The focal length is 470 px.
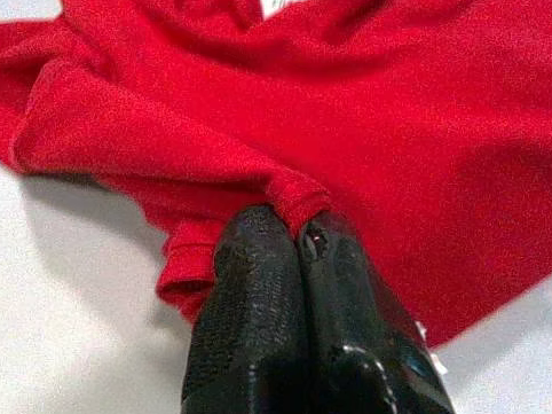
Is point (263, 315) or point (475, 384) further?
point (475, 384)

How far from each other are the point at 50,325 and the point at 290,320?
145mm

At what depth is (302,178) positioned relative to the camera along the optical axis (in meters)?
0.092

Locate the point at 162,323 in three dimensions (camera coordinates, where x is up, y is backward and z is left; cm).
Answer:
(-4.2, -16.5, 4.1)

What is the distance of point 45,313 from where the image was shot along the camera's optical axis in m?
0.177

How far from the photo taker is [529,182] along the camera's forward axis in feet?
0.422

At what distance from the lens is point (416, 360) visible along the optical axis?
6.2cm

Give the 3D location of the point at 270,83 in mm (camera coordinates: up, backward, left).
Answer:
(47, -176, 2)

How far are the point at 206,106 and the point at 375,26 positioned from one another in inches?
3.27

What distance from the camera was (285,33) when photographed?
193 millimetres

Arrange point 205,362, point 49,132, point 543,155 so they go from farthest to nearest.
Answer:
1. point 49,132
2. point 543,155
3. point 205,362

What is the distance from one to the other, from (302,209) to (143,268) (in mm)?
113

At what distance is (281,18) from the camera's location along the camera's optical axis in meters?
0.201

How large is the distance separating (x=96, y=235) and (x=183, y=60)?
0.273 ft

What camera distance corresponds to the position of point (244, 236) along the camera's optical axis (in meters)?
0.076

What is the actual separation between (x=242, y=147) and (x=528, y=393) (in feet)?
0.346

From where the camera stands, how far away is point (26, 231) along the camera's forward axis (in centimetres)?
20.3

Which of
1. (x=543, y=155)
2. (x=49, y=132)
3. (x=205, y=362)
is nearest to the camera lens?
(x=205, y=362)

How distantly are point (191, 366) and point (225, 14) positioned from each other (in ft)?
0.660

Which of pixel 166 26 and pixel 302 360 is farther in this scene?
pixel 166 26

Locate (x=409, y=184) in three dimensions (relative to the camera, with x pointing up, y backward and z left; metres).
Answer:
(0.006, -0.121, -0.034)

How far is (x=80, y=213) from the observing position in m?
0.203
